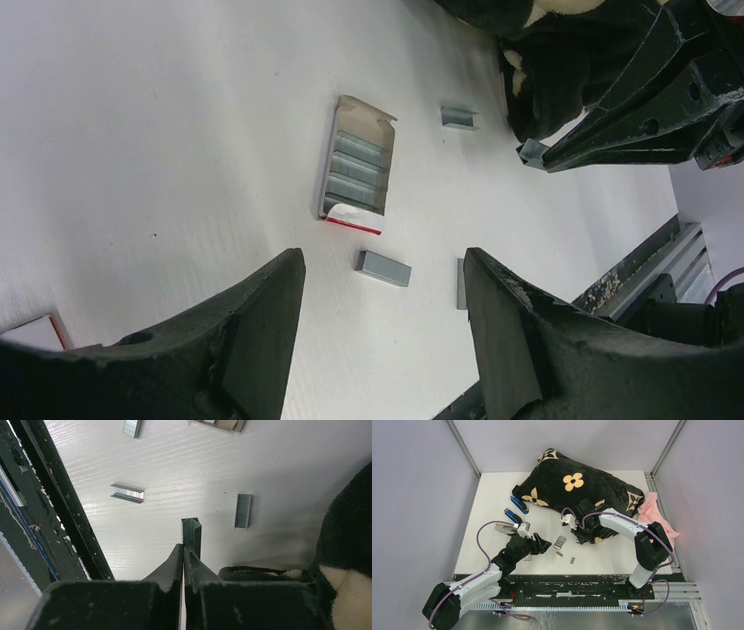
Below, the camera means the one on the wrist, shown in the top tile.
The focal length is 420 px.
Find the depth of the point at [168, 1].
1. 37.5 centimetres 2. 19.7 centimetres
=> 2
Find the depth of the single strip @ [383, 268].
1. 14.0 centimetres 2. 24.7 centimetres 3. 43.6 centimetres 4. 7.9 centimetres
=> 2
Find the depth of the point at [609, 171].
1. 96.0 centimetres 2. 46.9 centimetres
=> 2
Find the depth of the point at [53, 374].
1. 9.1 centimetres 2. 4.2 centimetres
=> 2
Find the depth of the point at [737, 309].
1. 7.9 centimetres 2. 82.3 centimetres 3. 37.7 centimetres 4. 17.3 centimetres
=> 3
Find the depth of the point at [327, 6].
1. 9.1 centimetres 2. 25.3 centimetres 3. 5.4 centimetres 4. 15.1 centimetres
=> 2
